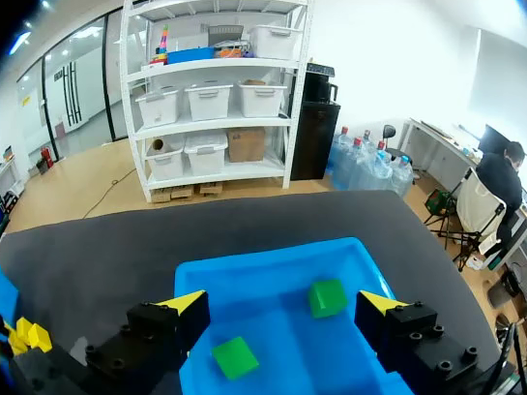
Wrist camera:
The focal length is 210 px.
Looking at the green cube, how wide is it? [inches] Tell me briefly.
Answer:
About 1.5 in.
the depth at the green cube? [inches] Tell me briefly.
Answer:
The camera is 7.3 in from the green cube.
